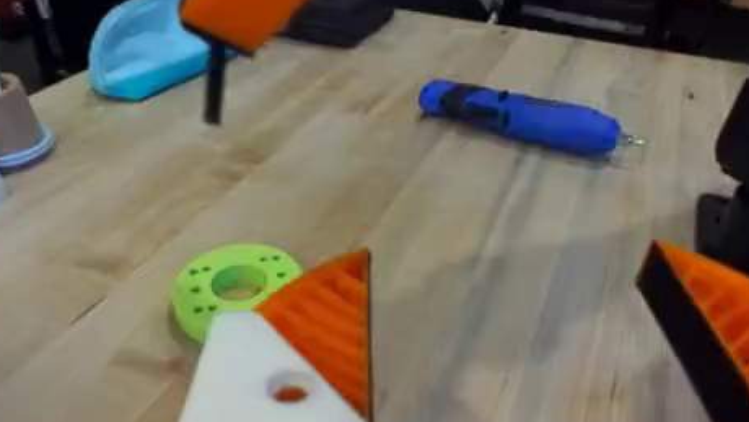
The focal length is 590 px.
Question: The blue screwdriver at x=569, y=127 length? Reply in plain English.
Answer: Estimated 0.230 m.

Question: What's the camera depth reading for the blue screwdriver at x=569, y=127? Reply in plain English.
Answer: It's roughly 0.563 m from the lens.

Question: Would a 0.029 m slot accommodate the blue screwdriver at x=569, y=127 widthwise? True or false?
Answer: False

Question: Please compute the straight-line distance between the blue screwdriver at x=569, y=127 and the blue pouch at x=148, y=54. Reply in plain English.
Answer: That's roughly 0.459 m.

